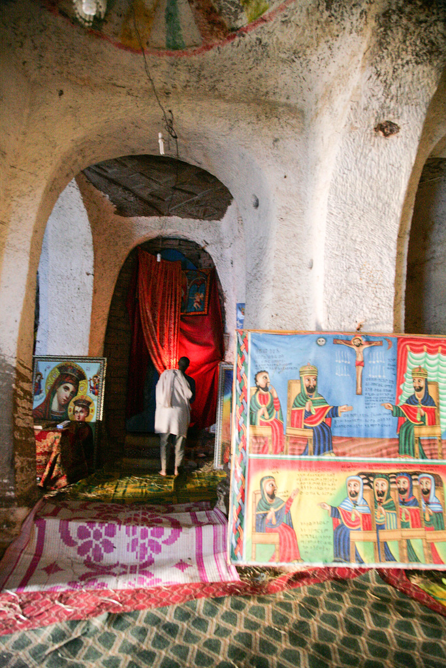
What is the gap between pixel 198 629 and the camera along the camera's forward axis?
1.83m

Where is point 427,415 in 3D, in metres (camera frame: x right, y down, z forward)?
(1.16, 0.46, 2.25)

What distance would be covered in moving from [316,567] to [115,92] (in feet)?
11.1

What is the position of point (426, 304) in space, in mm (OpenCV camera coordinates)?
(1893, -277, 3695)

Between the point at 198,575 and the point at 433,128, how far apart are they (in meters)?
3.23

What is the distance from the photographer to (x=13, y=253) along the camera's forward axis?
2717mm

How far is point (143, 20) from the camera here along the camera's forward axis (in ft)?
8.32

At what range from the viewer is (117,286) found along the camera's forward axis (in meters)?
5.92

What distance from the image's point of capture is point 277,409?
7.32ft

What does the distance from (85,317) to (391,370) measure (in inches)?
162

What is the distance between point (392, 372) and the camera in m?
2.29

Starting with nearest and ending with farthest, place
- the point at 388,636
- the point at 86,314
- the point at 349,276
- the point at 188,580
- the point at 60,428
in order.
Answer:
the point at 388,636 < the point at 188,580 < the point at 349,276 < the point at 60,428 < the point at 86,314

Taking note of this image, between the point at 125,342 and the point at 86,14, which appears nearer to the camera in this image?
the point at 86,14

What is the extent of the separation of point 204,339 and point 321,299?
11.3 feet

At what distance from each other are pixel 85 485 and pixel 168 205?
12.0 feet

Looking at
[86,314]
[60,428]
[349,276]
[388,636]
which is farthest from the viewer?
[86,314]

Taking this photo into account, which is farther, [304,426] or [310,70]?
[310,70]

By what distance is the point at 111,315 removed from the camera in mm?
5828

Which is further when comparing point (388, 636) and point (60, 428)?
point (60, 428)

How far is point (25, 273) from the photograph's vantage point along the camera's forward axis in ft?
9.01

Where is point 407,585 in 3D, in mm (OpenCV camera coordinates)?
(1012, 1383, 2178)

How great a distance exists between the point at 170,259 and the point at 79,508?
4.06 meters

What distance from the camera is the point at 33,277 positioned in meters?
2.86
